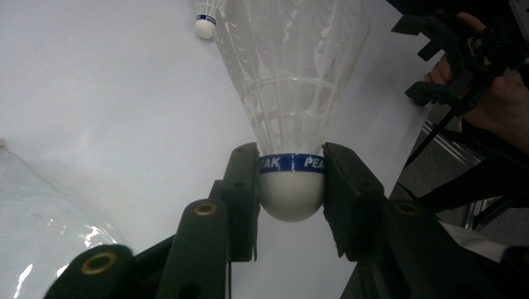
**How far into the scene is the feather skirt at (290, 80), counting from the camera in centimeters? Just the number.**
8.9

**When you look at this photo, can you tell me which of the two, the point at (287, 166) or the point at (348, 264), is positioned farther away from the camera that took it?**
point at (348, 264)

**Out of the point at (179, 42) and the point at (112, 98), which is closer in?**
point at (112, 98)

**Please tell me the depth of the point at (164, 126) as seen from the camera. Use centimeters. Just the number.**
30.0

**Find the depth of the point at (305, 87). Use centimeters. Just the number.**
8.9

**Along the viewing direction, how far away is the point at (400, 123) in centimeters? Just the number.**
41.2

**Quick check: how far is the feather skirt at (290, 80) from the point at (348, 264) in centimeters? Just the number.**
28.6

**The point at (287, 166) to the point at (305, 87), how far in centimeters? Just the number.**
2.7

